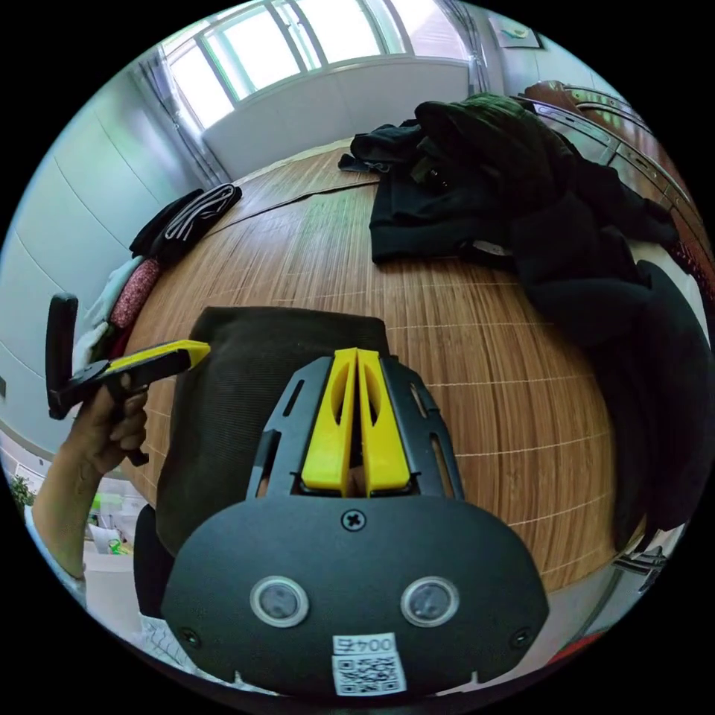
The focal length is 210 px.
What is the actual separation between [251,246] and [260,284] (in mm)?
188

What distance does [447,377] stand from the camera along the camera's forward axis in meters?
0.214

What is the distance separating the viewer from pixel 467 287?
0.827 ft

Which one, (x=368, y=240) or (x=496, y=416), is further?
(x=368, y=240)

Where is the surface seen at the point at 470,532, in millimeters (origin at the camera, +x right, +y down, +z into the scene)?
(30, 46, 40)

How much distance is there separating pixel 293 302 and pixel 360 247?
0.150 meters

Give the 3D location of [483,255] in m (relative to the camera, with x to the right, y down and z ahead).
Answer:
(0.181, -0.159, 0.249)

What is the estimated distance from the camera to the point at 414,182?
350mm

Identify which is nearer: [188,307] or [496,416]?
[496,416]

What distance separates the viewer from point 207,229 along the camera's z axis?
2.037 ft

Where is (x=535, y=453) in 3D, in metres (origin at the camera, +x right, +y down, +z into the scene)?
(0.179, 0.092, 0.155)

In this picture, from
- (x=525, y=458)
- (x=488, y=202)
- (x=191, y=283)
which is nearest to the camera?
(x=525, y=458)

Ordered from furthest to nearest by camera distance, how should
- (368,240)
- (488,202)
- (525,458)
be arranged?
(368,240) > (488,202) > (525,458)

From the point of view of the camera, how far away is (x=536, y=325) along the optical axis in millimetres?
205

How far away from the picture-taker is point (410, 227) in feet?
0.990

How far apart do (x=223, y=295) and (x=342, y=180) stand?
478 mm

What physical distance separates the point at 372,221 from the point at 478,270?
0.680ft

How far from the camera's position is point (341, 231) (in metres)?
0.364

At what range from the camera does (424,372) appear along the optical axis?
0.223 meters

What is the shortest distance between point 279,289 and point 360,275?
5.65 inches

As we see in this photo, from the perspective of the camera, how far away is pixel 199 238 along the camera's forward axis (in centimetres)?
60.9

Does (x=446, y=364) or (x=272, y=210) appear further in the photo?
(x=272, y=210)

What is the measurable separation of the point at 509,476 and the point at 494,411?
70 millimetres
